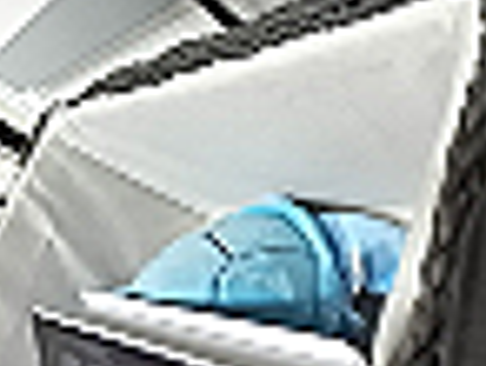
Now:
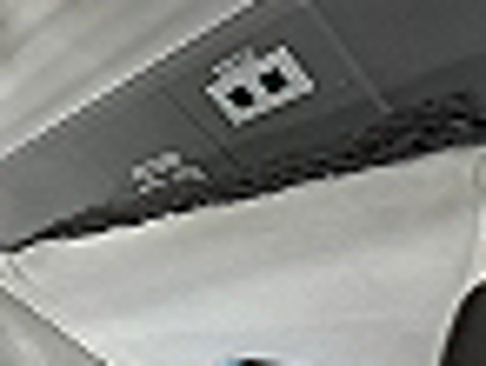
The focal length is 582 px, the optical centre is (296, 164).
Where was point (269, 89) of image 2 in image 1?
out of view
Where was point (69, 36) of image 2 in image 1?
out of view
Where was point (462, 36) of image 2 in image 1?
out of view
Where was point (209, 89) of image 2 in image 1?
out of view
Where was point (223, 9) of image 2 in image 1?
out of view
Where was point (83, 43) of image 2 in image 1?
out of view
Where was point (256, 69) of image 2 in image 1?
out of view
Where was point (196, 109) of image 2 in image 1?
out of view
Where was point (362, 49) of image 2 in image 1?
out of view
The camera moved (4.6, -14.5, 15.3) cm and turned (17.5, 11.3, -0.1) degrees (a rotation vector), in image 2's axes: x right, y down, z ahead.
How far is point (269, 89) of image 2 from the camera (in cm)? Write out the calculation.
Match in image 1: out of view, so can't triangulate
Estimated depth ≈ 36.0 cm
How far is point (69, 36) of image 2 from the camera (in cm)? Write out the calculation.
Match in image 1: out of view, so can't triangulate
Estimated depth ≈ 44.6 cm
